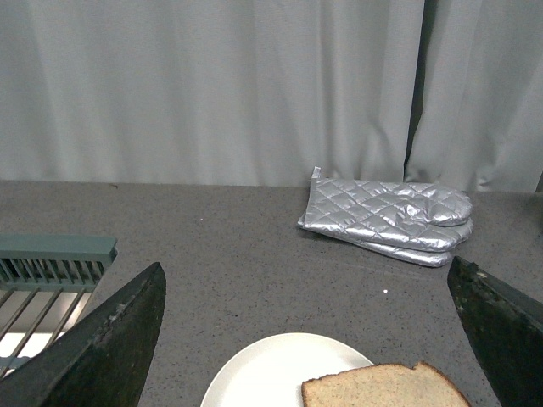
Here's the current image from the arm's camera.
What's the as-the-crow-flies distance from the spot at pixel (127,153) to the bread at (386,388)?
541 millimetres
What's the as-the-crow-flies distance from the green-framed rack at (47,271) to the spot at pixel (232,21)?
457 millimetres
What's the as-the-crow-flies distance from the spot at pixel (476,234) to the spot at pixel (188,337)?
467 millimetres
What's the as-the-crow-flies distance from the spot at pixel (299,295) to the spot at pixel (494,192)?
475 millimetres
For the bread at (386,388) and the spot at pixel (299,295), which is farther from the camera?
the spot at pixel (299,295)
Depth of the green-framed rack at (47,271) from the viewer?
496 millimetres
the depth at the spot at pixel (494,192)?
649 millimetres
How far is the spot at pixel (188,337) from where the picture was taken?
376 millimetres
